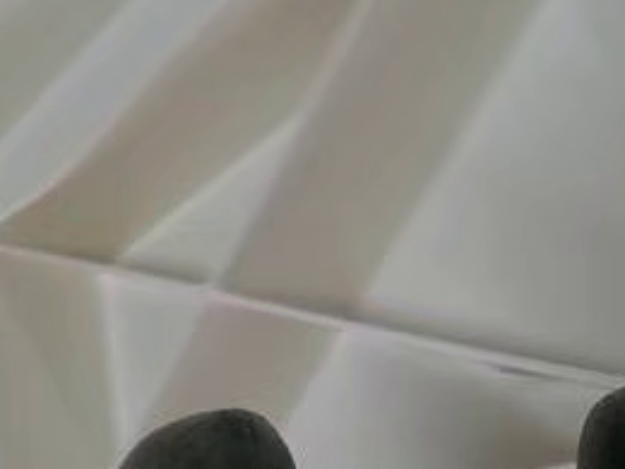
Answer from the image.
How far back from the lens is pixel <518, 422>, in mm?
About 119 millimeters
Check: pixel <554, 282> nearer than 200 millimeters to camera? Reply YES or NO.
YES
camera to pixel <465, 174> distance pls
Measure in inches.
About 6 inches
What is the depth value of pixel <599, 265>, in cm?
About 12 centimeters
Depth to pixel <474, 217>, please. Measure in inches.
About 5 inches
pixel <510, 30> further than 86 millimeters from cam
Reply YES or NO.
YES
